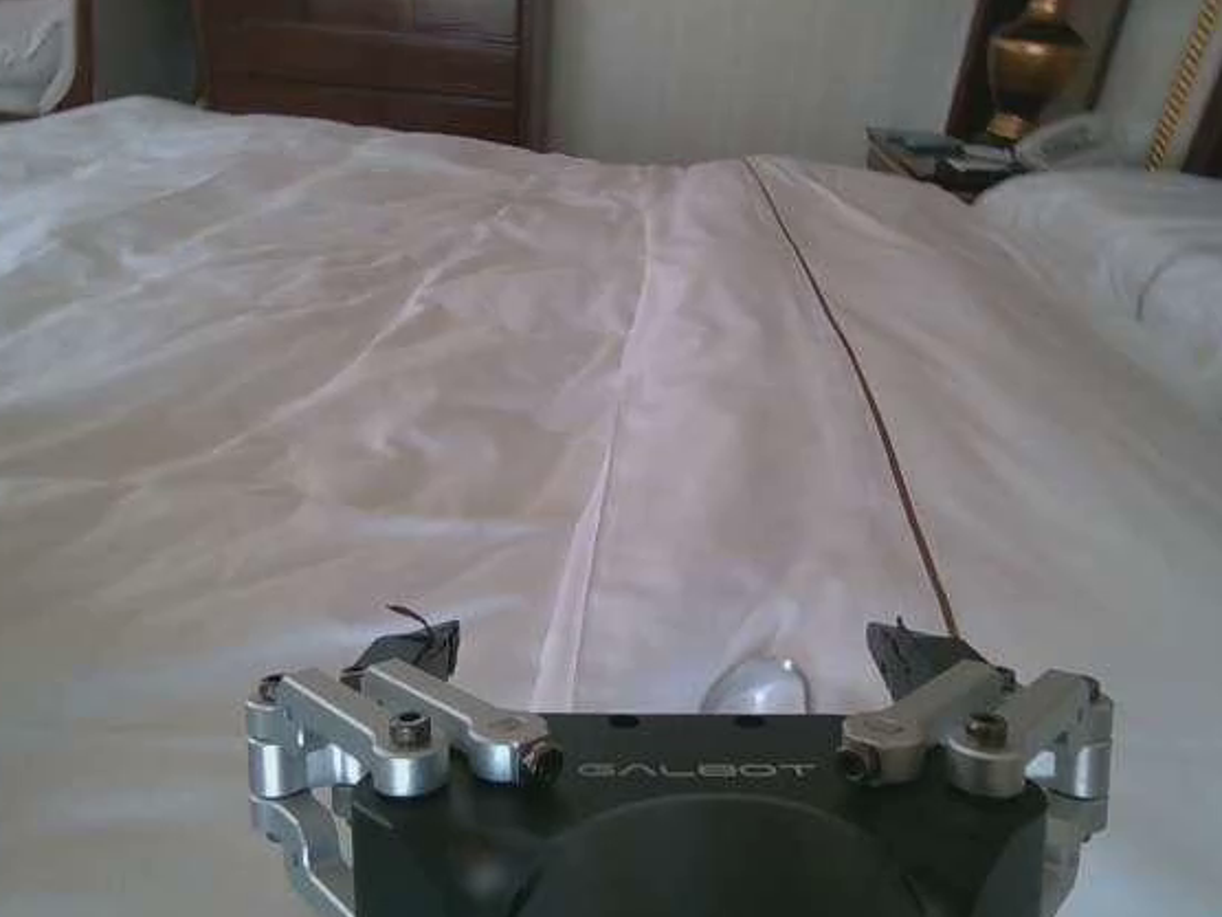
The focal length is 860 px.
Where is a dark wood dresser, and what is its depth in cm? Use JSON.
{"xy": [310, 29], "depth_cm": 285.1}
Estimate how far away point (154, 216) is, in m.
0.998
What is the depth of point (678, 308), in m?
0.781
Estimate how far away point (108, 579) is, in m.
0.469
